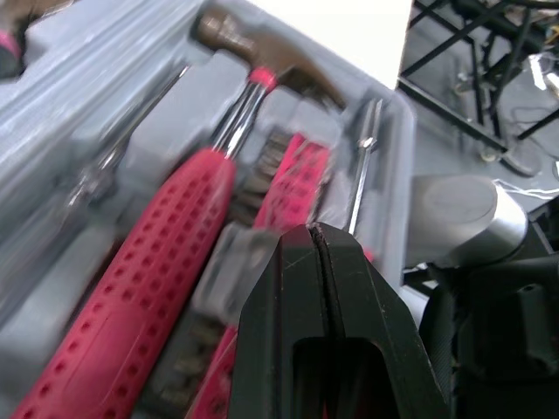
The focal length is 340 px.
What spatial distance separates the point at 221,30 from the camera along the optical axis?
156 mm

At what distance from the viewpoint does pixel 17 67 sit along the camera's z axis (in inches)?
4.06

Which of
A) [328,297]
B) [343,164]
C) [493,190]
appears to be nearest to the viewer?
[328,297]

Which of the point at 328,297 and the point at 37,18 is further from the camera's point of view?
the point at 37,18

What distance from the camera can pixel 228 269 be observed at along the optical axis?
108 mm

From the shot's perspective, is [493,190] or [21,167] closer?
[21,167]

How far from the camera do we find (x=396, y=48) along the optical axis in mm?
271

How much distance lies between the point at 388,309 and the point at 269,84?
12.0cm

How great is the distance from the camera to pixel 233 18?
162 mm

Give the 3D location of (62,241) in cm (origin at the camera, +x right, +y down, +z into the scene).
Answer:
(-6.2, 0.9, 9.7)

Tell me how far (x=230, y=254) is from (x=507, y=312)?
19.6 centimetres

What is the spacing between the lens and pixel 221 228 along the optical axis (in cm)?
11.8

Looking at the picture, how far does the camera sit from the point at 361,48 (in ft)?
0.807

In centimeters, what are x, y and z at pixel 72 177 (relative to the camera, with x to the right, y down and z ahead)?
(-6.3, -1.0, 10.5)

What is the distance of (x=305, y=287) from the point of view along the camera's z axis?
0.209 feet

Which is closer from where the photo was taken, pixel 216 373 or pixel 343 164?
pixel 216 373

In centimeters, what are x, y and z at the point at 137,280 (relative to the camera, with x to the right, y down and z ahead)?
(-4.0, 2.0, 9.6)

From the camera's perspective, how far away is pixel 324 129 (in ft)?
0.478

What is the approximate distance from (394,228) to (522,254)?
0.178 meters

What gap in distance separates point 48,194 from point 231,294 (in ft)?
0.200

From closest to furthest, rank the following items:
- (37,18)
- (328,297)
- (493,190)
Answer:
(328,297), (37,18), (493,190)

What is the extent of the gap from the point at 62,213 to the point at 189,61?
0.280 ft
